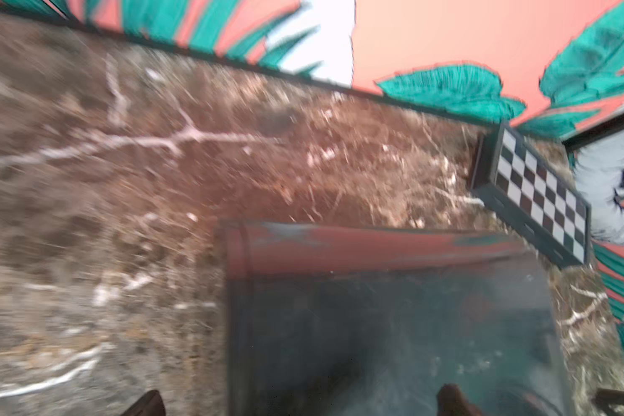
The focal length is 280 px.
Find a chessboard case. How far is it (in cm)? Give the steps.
Position in the image: (485, 187)
Endpoints: (478, 145), (590, 257)
Size in the image = sqrt((590 - 478)^2 + (257 - 145)^2) = 158 px
Real size ≈ 26.5 cm
Depth = focal length * real size / size in the image = 280 * 26.5 / 158 = 47.0 cm
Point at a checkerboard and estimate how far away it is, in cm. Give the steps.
Position in the image: (518, 186)
Endpoints: (480, 145), (587, 256)
Size in the image = sqrt((587 - 480)^2 + (256 - 145)^2) = 154 px
Real size ≈ 25.7 cm
Depth = focal length * real size / size in the image = 280 * 25.7 / 154 = 46.7 cm
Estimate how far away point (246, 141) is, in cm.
31.9
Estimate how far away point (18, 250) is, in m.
0.222
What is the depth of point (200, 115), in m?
0.305
